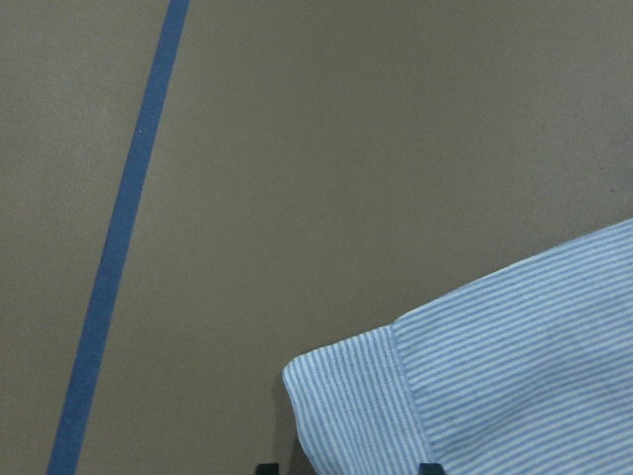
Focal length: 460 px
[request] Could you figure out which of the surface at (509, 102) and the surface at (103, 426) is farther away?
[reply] The surface at (509, 102), I'd say.
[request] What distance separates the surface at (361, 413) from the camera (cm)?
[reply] 16.1 cm from the camera.
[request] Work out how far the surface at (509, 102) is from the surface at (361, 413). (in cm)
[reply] Straight line: 15.4 cm.
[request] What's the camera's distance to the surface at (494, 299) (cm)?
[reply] 17.9 cm, roughly.
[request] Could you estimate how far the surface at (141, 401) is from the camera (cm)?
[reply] Roughly 17.1 cm from the viewpoint.
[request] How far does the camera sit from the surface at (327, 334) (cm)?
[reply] About 17.8 cm from the camera.
